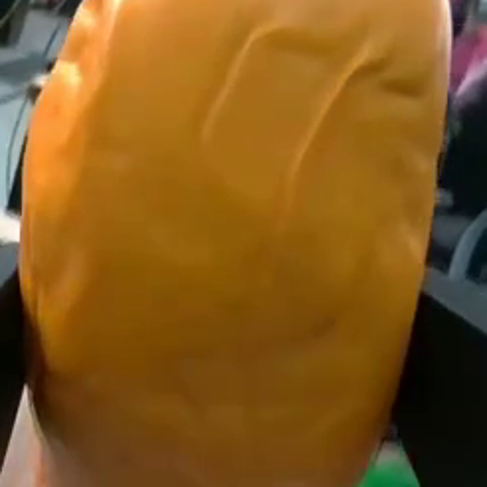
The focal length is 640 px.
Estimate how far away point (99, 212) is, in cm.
7.9
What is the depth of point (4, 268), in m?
0.093
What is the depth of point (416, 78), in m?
0.078
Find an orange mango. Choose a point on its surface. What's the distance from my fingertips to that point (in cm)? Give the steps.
Where the fingertips would meet: pixel (210, 277), depth ~ 11.0 cm
Orange mango: pixel (236, 181), depth ~ 7.6 cm
Ahead = object depth - fingertip depth = 7.6 - 11.0 = -3.4 cm
Right of the fingertips ~ 0.0 cm
Down from the fingertips ~ -1.7 cm
Distance = sqrt(ahead**2 + right**2 + down**2) = sqrt((-3.4)**2 + 0.0**2 + (-1.7)**2) = 3.8 cm
